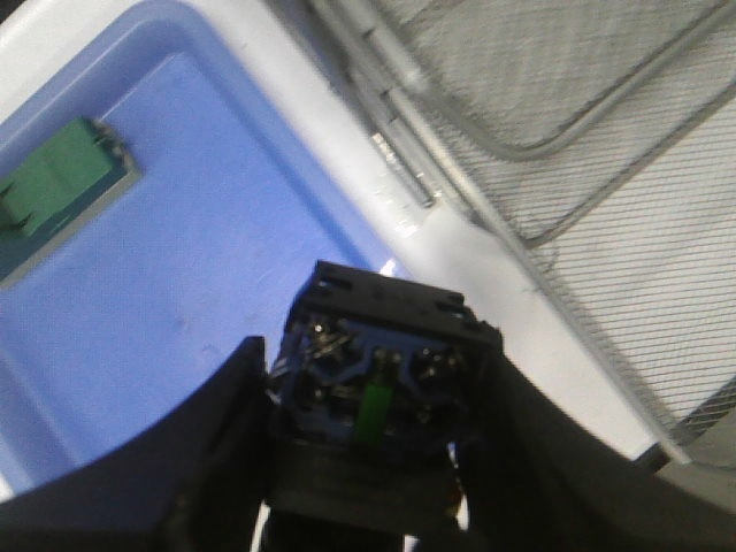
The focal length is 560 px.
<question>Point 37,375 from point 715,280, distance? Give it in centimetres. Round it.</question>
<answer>approx. 42 cm</answer>
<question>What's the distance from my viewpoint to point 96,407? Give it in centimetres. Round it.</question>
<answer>approx. 36 cm</answer>
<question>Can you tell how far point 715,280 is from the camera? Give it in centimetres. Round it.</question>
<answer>approx. 33 cm</answer>
